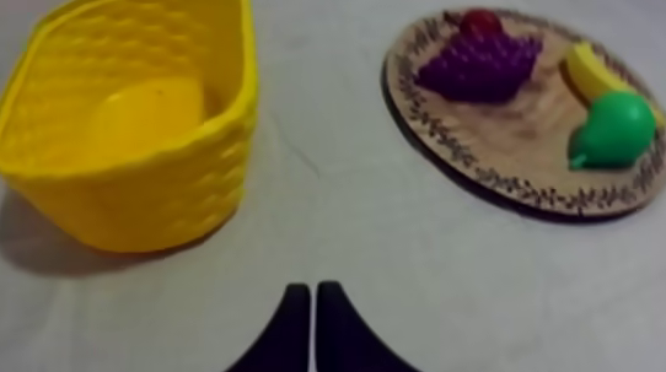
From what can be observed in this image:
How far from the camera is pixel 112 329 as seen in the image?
11.17 inches

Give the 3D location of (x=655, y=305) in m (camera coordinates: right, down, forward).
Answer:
(0.246, 0.089, 0.292)

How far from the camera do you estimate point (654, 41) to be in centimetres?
53.4

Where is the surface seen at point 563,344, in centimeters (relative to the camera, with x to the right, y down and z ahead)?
(15.7, 10.6, 28.1)

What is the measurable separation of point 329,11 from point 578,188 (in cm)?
35.3

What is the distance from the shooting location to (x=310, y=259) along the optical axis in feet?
1.081

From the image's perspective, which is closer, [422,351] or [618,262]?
[422,351]

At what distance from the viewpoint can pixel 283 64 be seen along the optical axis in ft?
1.572

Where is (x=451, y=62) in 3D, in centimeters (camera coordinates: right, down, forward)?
(11.2, -11.6, 42.8)

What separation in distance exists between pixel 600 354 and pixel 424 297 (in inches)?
5.28

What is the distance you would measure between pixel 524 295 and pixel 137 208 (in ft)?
0.855

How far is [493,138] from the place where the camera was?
0.402m

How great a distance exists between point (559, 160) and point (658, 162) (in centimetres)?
11.4

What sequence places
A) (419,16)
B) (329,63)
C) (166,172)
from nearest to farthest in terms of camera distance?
(166,172), (329,63), (419,16)

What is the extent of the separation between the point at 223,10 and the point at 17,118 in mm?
196

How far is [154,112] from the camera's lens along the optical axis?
423 millimetres

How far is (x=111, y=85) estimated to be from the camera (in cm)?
42.4

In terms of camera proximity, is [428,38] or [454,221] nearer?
[454,221]

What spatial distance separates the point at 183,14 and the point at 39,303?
11.14 inches

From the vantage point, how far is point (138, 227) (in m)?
0.282

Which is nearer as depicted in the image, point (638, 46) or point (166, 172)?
point (166, 172)

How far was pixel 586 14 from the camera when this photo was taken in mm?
573

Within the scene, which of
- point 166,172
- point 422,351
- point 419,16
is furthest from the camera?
point 419,16
